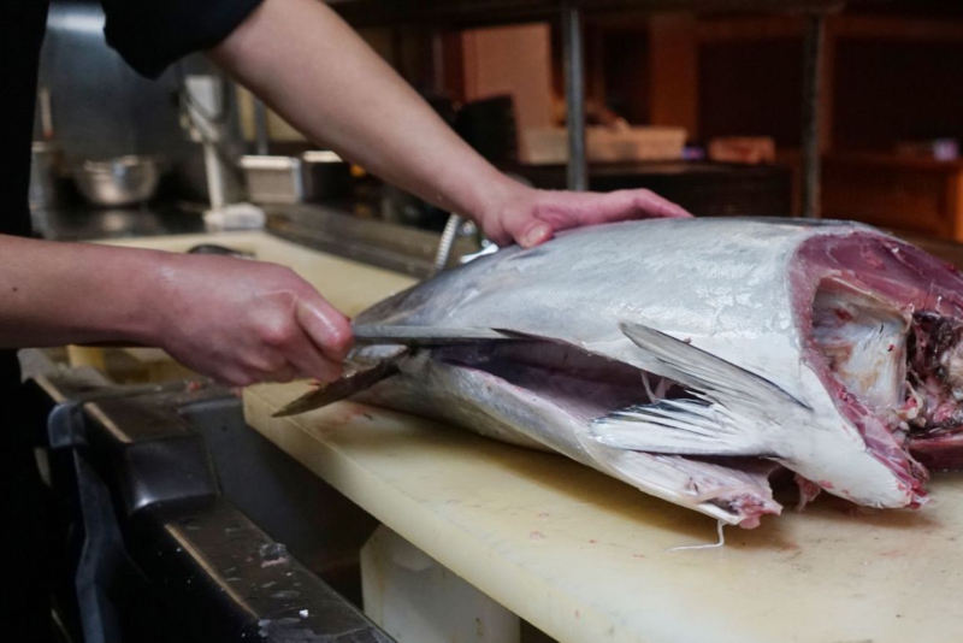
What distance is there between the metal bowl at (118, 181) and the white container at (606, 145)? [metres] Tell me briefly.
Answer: It comes to 1.65m.
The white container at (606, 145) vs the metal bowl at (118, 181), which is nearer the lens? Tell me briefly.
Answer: The white container is nearer.
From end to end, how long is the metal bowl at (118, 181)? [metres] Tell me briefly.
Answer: I'd say 0.23m.
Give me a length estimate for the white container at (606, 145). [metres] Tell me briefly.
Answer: That's around 0.34m.
